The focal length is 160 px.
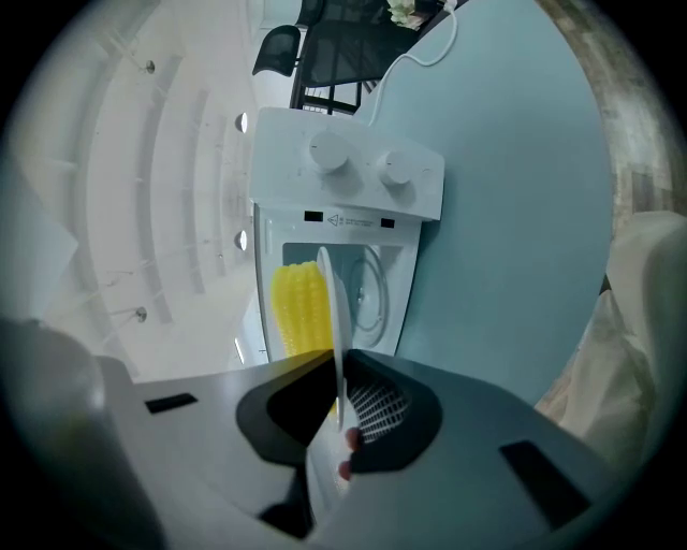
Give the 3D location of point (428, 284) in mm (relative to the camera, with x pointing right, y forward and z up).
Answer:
(138, 246, -19)

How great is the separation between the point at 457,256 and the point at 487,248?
0.144ft

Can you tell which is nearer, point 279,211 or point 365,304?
point 279,211

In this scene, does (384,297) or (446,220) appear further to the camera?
(384,297)

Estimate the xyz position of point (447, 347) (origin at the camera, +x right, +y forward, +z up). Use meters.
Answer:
(0.154, 0.207, -0.113)

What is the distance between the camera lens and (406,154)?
0.160 metres

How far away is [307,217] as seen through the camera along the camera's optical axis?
0.590ft

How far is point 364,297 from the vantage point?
371 mm

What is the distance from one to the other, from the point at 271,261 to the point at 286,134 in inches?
5.32

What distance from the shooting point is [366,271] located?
13.96 inches

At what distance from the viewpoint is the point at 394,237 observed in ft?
0.753

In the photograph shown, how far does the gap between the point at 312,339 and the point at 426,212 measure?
0.676 ft

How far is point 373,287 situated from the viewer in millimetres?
330

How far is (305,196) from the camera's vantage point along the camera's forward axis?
0.153m

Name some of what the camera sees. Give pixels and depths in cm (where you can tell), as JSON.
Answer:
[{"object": "corn", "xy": [296, 305], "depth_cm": 11.0}, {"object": "plate", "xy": [333, 321]}]

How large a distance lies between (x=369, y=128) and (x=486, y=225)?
173 mm

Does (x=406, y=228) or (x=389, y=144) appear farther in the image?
(x=406, y=228)

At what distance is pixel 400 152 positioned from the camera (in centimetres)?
15.7
